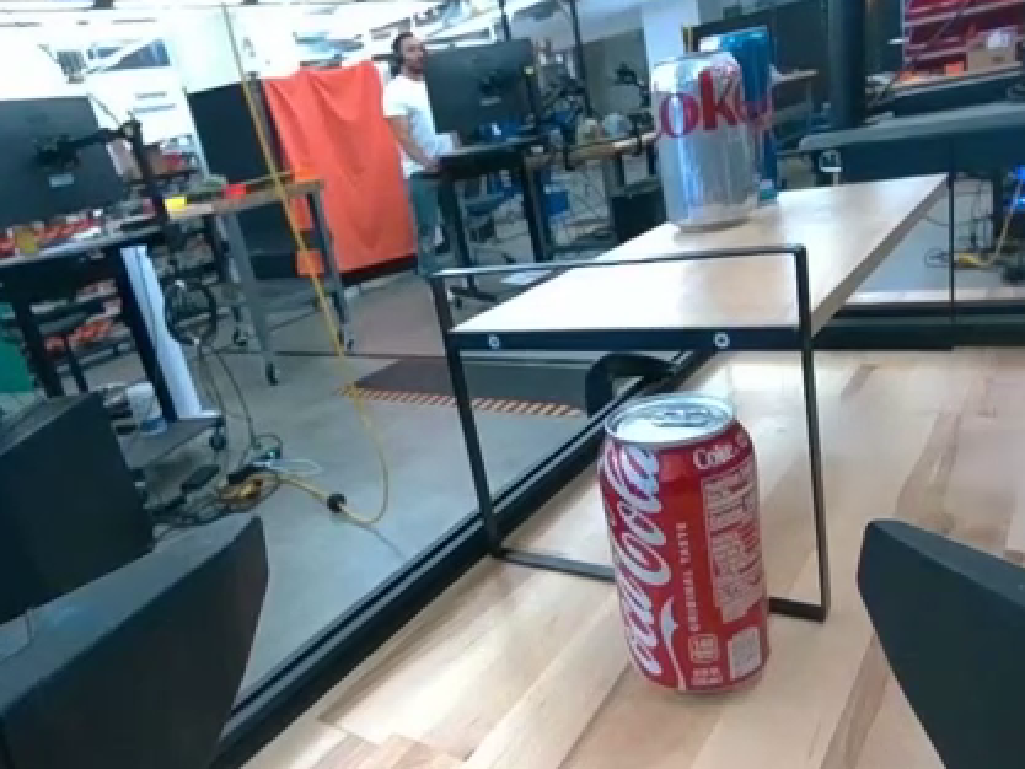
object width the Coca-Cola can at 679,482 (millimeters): 59
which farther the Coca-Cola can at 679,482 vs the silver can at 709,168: silver can
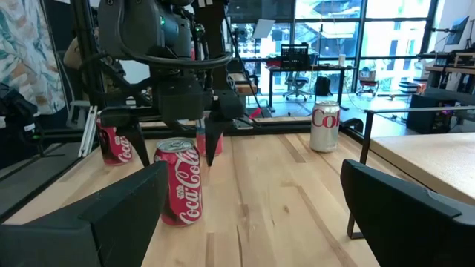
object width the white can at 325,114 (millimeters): 65
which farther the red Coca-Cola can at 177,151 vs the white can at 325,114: white can
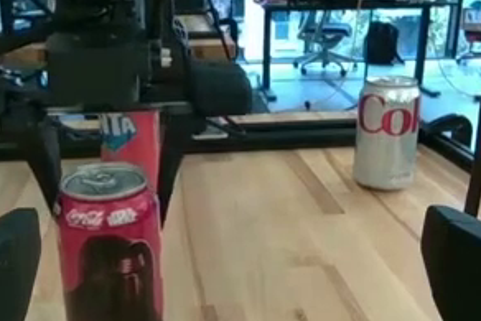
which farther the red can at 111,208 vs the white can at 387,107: white can
